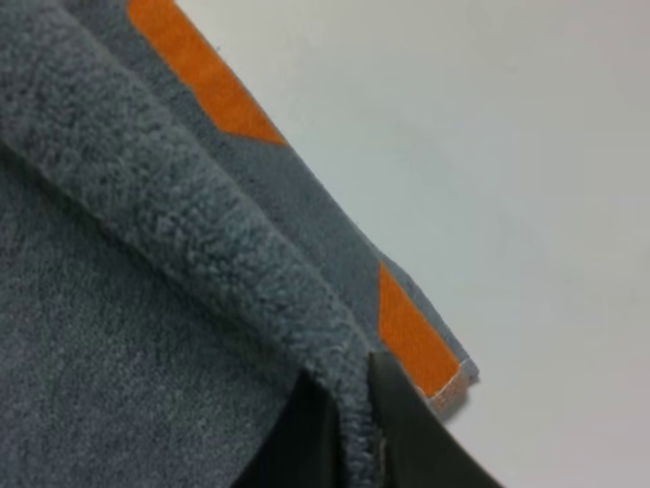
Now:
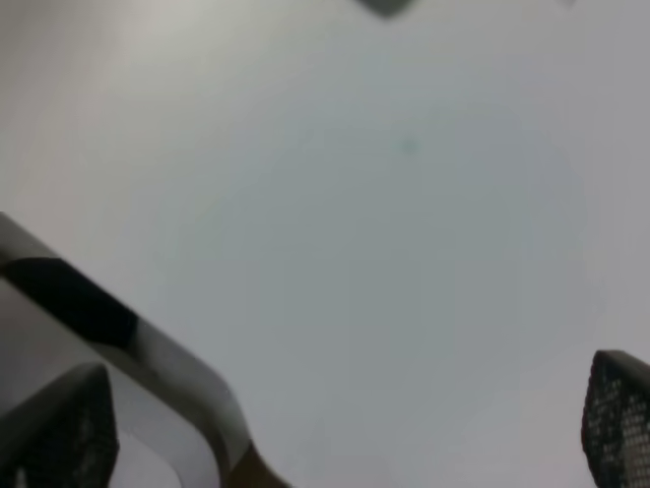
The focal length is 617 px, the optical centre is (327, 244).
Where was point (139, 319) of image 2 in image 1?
out of view
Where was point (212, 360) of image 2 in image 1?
out of view
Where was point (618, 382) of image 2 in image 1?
on the gripper
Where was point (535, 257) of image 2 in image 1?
out of view
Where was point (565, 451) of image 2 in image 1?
out of view
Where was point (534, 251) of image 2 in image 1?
out of view
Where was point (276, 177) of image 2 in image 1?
out of view
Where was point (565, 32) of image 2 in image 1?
out of view
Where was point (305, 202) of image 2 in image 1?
out of view
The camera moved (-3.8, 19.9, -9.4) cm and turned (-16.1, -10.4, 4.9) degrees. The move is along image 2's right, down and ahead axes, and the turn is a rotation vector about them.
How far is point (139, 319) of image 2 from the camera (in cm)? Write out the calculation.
Same point in image 1: out of view, so can't triangulate
Estimated depth ≈ 34.2 cm
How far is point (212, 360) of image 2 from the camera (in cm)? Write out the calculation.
Same point in image 1: out of view, so can't triangulate
Estimated depth ≈ 32.2 cm
